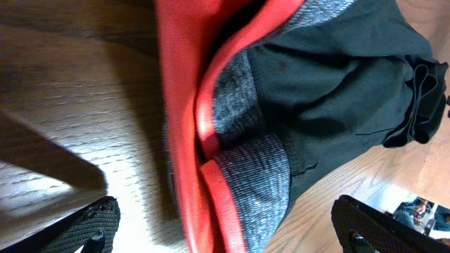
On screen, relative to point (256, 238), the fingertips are higher.
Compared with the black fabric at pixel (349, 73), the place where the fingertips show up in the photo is lower.
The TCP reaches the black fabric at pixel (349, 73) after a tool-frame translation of 10 cm right, 3 cm up and 11 cm forward.
